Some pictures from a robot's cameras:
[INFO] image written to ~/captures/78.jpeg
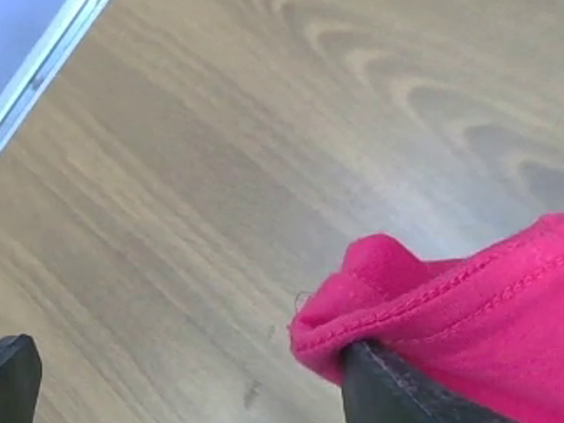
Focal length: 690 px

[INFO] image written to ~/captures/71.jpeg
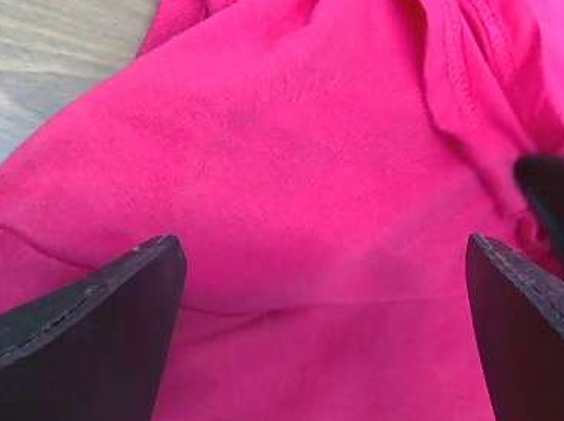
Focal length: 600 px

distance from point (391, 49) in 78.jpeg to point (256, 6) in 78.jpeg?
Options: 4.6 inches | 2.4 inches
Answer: 2.4 inches
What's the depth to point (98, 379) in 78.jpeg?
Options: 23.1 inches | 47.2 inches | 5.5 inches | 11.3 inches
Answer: 11.3 inches
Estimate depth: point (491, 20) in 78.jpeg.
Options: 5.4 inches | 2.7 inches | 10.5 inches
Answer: 10.5 inches
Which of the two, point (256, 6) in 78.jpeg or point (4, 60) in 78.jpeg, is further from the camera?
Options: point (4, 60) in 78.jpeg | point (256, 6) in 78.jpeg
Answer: point (4, 60) in 78.jpeg
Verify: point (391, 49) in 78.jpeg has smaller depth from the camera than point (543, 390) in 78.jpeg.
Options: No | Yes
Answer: No
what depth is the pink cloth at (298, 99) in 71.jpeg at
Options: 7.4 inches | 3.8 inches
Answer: 7.4 inches
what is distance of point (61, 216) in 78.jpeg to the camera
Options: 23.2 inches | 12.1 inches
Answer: 12.1 inches
